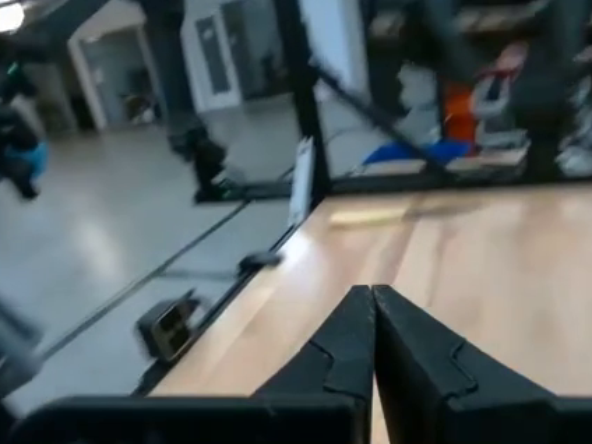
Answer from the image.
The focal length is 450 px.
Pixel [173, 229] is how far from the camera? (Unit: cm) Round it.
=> Around 326 cm
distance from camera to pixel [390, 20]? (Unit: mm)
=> Around 315 mm
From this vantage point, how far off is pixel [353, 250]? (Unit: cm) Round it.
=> Around 59 cm
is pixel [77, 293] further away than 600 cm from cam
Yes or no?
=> No
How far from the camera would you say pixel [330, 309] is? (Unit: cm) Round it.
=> Around 47 cm
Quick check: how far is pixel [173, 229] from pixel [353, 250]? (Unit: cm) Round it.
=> Around 283 cm
